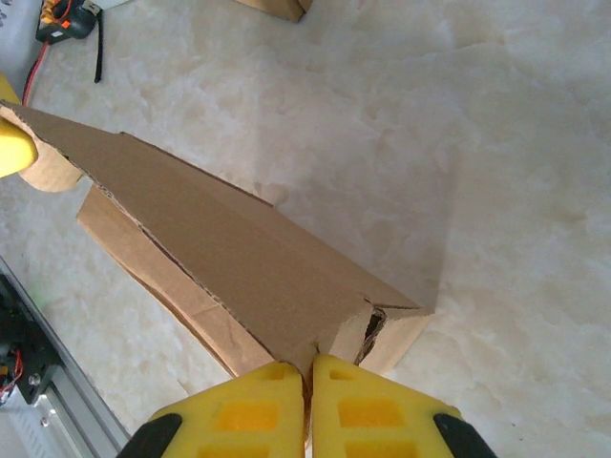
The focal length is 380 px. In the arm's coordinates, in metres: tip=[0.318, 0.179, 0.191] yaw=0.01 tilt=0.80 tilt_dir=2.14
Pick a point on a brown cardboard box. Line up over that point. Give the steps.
Brown cardboard box: pixel (258, 288)
Spot straight below the gripper: (438, 333)
Gap right in the picture ≈ -0.011 m
Gap up in the picture ≈ 0.021 m
Picture right, in the arm's axes = (cos(yaw), sin(yaw)) = (cos(0.01), sin(0.01)) = (1.000, 0.010)
Picture up, in the arm's axes = (-sin(yaw), cos(yaw)) = (-0.010, 1.000)
Move = gap right × picture right + gap up × picture up = -0.011 × (1.000, 0.010) + 0.021 × (-0.010, 1.000) = (-0.011, 0.021) m
Target = tip + move = (0.318, 0.179) + (-0.011, 0.021) = (0.307, 0.200) m
Length of the move = √((-0.011)² + 0.021²) = 0.024 m
Lined up to begin with (within 0.02 m)? 0.024 ≥ 0.02, so no
